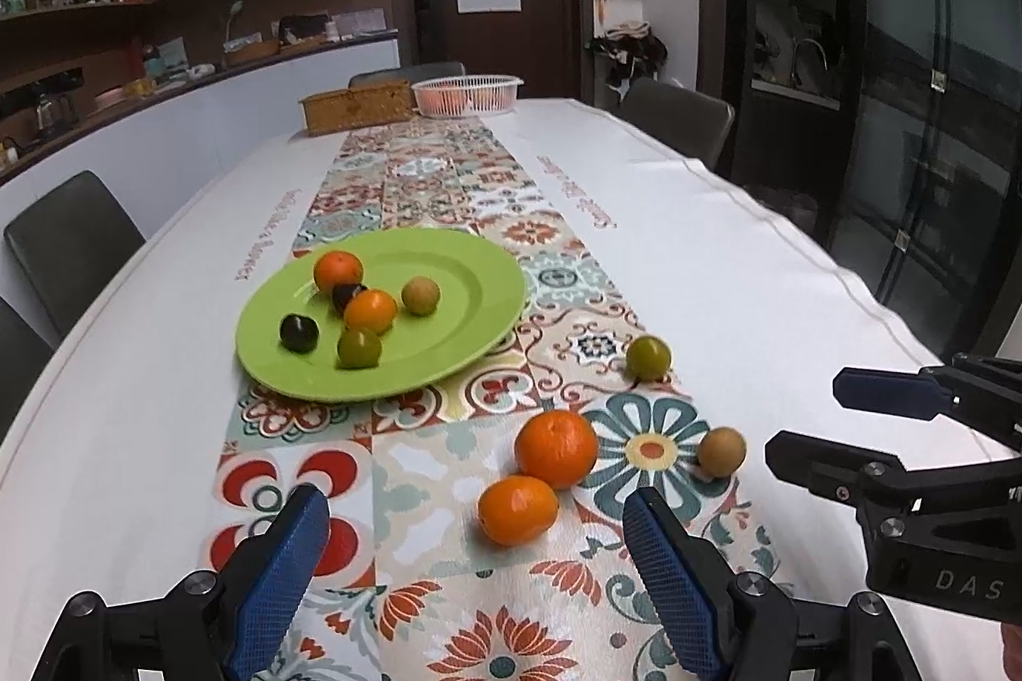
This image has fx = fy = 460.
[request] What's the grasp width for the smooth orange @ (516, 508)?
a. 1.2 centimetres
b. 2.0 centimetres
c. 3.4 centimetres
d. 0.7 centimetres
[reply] c. 3.4 centimetres
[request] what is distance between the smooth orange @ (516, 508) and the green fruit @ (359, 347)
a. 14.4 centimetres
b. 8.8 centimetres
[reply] a. 14.4 centimetres
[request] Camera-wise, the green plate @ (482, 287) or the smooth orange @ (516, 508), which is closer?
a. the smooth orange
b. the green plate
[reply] a. the smooth orange
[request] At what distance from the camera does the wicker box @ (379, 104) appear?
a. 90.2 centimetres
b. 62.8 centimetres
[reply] a. 90.2 centimetres
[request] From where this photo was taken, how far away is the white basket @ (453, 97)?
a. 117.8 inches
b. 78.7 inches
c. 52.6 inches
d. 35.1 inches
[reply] d. 35.1 inches
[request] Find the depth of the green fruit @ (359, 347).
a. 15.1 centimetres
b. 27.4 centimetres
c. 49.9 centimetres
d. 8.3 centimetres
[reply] b. 27.4 centimetres
